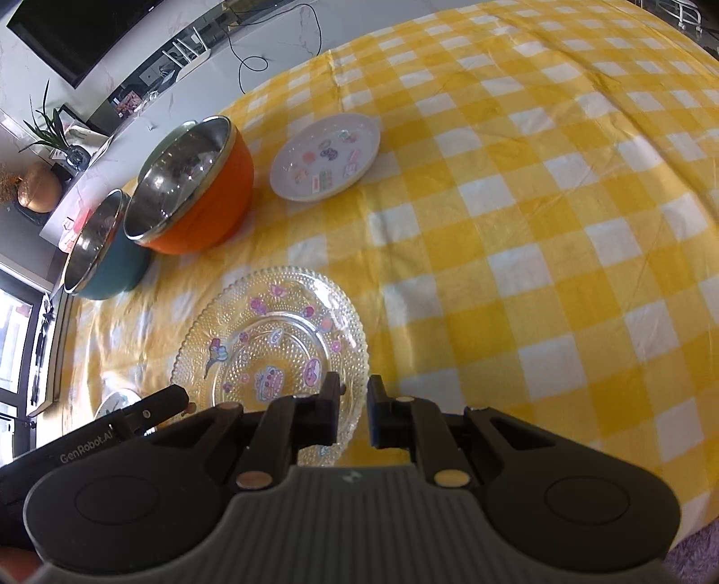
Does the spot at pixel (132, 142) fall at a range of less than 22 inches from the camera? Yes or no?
No.
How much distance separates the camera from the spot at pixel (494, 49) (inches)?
~9.6 inches.
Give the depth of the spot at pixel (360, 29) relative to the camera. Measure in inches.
~40.5 inches.
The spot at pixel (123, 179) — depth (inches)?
~55.4 inches.
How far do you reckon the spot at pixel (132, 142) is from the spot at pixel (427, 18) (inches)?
~61.5 inches.
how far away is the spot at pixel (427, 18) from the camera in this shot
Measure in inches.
~12.5 inches.
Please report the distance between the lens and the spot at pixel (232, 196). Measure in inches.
~8.8 inches.
